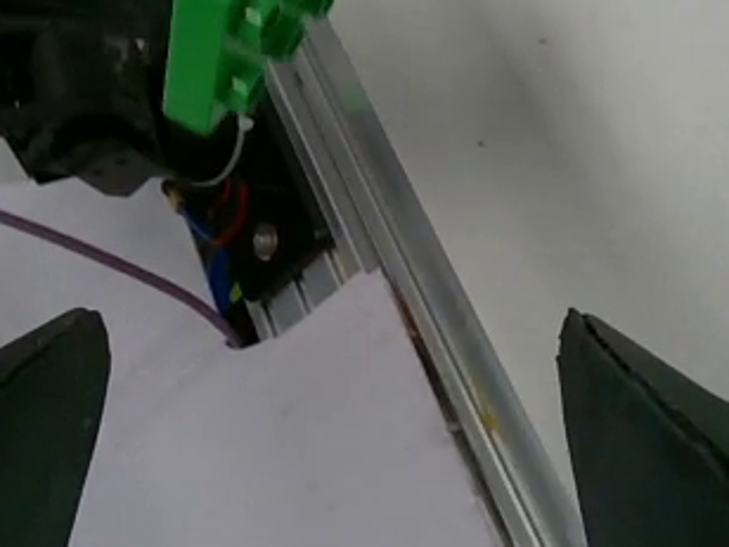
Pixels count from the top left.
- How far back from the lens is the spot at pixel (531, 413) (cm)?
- Estimated at 41.0 centimetres.
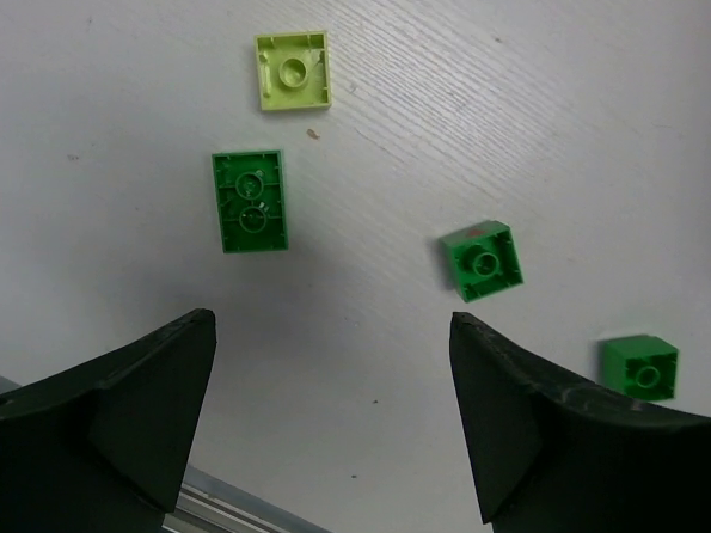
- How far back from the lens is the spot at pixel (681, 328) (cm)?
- Estimated at 27.9 centimetres.
